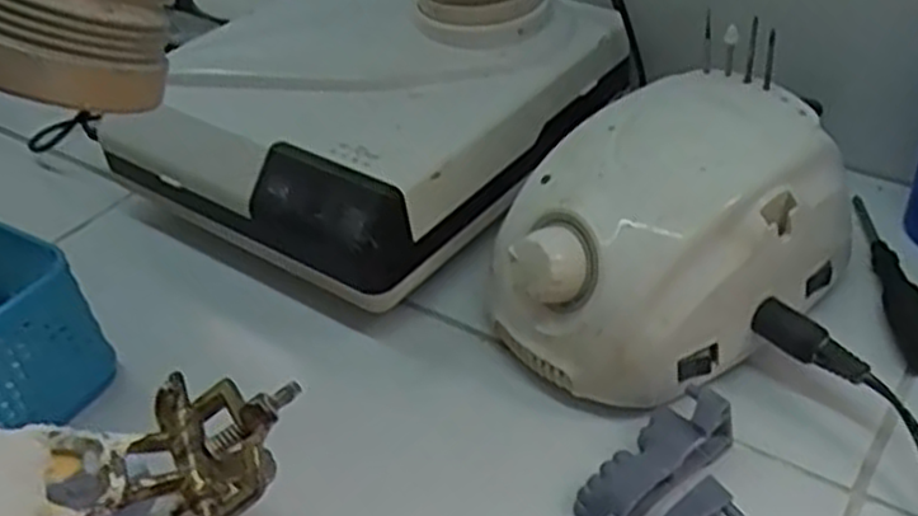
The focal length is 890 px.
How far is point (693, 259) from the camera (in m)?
0.324
